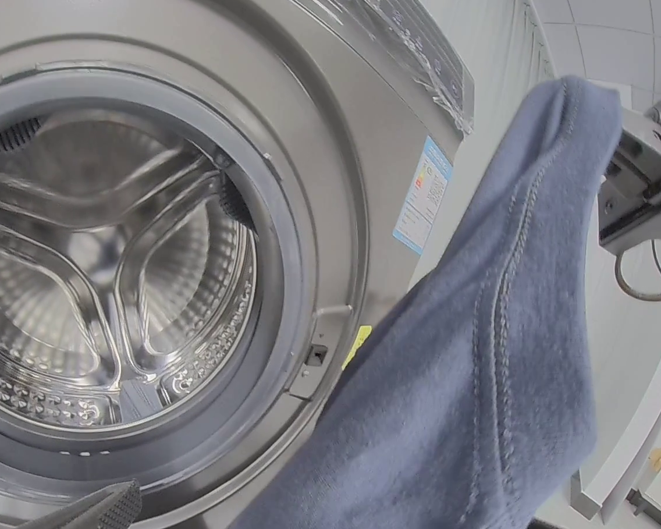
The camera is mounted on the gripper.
Q: For this image, determine the depth of the spot at pixel (212,500). Reply in plain English.
A: Looks like 23.8 centimetres.
Q: What is the depth value of the spot at pixel (273,327)? Reply in plain English.
A: Its depth is about 25.4 centimetres.
Q: What's the distance from my viewpoint to the spot at pixel (9,252)? Reply in plain English.
A: I'd say 27.9 centimetres.
Q: How far is the spot at pixel (195,351) from me, looking through this camera? Reply in plain English.
A: I'd estimate 50.4 centimetres.
